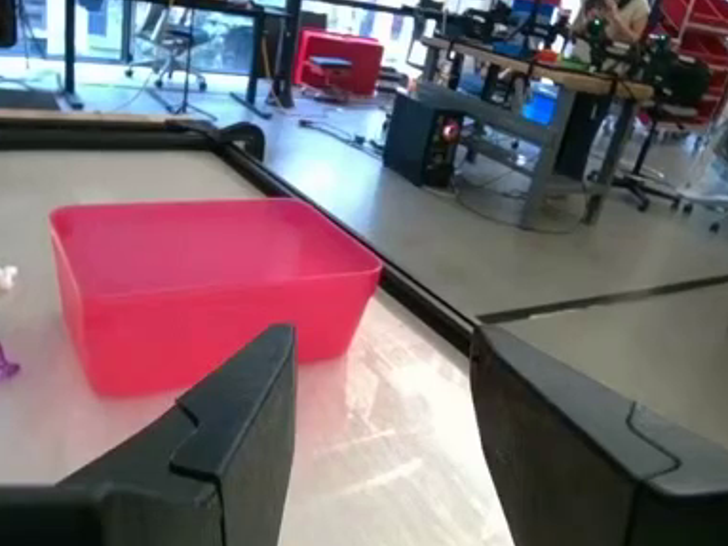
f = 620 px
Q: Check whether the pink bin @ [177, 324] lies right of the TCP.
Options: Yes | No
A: No
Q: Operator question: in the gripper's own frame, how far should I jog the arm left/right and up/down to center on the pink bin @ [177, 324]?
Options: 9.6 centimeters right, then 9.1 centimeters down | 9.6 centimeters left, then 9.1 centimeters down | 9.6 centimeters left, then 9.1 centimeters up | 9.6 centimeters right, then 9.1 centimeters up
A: 9.6 centimeters left, then 9.1 centimeters down
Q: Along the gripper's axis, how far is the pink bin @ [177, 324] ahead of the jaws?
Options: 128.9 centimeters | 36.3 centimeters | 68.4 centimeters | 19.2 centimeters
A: 19.2 centimeters
